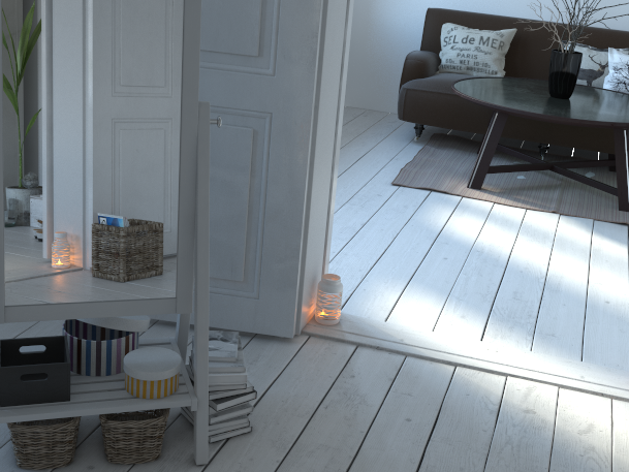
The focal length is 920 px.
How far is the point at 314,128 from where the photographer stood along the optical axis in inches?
114

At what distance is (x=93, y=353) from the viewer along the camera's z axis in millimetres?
2386

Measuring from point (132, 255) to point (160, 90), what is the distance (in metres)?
0.42

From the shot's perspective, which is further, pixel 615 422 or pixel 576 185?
pixel 576 185

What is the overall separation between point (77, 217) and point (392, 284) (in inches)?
65.7

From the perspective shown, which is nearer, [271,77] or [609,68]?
[271,77]

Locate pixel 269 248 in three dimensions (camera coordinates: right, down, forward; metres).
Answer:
(-0.15, 0.04, 2.98)

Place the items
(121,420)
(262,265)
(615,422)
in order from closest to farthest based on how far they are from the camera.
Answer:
(121,420), (615,422), (262,265)

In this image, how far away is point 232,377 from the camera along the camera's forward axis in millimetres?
2418

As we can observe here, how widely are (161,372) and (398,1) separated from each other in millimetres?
4922

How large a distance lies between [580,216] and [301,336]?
219 cm

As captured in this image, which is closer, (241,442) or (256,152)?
(241,442)

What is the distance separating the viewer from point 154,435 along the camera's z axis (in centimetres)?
234

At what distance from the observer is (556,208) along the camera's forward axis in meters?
4.83

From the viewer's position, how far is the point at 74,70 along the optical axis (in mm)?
2156

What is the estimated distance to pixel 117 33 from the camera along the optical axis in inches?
85.2

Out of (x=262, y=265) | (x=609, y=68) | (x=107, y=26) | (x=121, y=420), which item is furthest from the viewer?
(x=609, y=68)

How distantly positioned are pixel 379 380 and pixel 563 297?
113cm

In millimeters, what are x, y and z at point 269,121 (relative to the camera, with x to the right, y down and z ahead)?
(-140, -356, 2841)

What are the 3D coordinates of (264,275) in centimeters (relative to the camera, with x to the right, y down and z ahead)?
(-16, 13, 301)

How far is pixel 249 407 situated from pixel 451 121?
3.66 m

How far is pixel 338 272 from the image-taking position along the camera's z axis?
372cm

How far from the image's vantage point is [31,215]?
7.25ft
